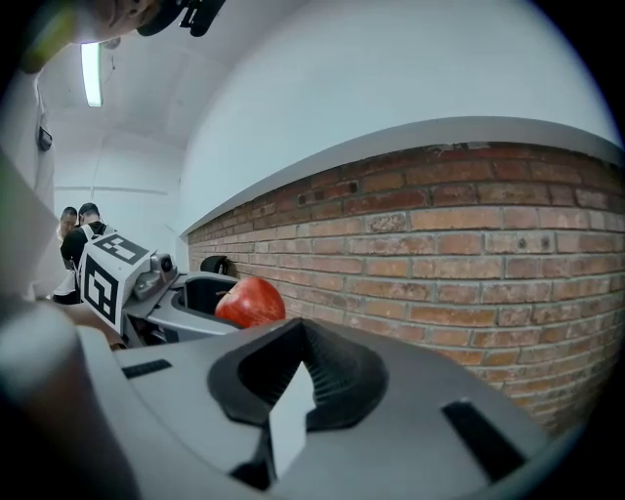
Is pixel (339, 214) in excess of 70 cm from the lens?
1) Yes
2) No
2)
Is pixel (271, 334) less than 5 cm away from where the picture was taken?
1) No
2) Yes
1)
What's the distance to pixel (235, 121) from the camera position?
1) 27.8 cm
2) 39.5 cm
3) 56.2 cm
3)
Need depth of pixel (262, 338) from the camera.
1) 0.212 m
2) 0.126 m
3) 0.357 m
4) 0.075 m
4)
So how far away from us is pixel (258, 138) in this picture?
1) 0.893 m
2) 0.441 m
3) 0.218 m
2)
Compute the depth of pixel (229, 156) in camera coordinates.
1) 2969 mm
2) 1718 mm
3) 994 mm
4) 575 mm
4)
